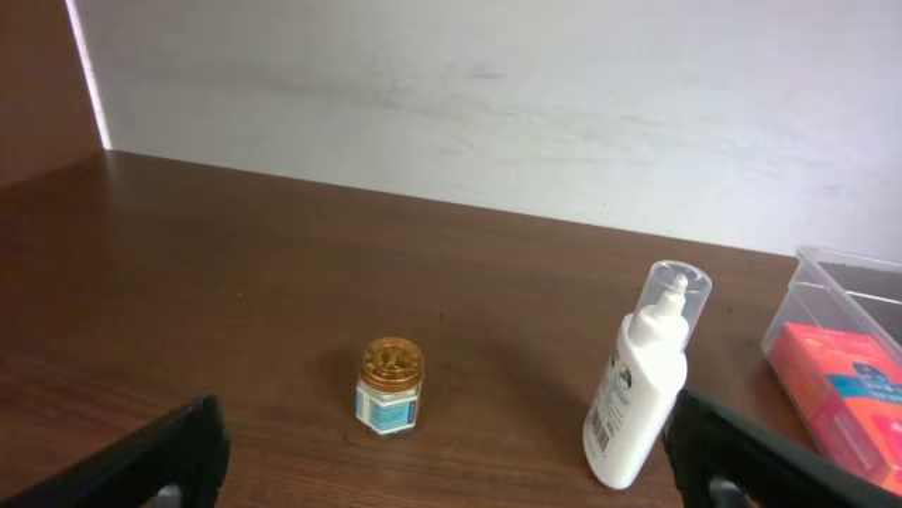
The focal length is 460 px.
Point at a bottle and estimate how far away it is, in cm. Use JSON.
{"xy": [643, 380], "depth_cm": 23.1}
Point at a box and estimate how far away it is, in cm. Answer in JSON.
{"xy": [832, 346], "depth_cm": 33.7}
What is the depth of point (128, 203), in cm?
53.1
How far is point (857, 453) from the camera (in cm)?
29.5
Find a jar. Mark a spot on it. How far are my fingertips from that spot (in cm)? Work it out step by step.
Where the fingertips would meet: pixel (447, 417), depth ≈ 9.5 cm
Jar: pixel (389, 381), depth ≈ 26.8 cm
Forward = object depth - fingertip depth = 26.8 - 9.5 = 17.3 cm
Right of the fingertips ≈ -3.6 cm
Down from the fingertips ≈ 4.0 cm
Distance = √(forward² + right² + down²) = √(17.3² + (-3.6)² + 4.0²) = 18.1 cm
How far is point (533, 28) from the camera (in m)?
0.53
